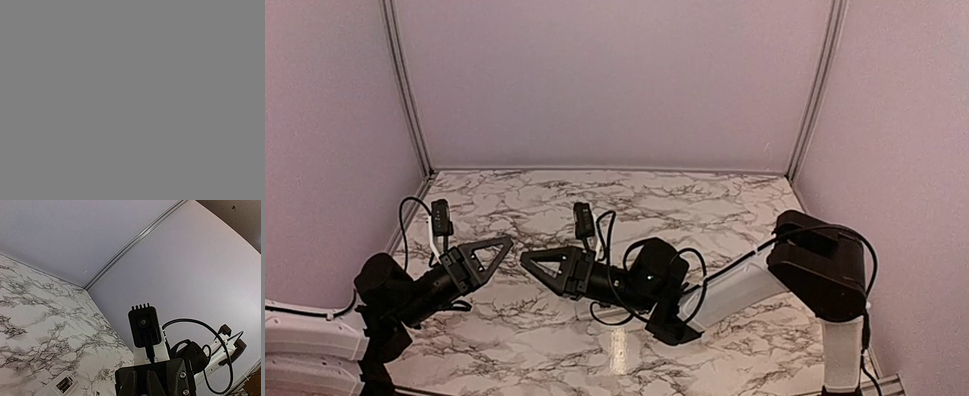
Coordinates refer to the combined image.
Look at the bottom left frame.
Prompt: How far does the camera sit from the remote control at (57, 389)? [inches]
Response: Approximately 11.1 inches.

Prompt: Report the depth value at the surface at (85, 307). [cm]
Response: Approximately 76.8 centimeters.

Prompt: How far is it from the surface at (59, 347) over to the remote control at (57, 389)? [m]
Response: Approximately 0.142 meters.

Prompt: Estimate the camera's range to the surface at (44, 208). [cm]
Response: Approximately 45.7 centimeters.

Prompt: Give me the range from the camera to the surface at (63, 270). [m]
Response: Approximately 0.772 meters.

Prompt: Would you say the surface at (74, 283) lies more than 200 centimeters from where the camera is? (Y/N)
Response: N.

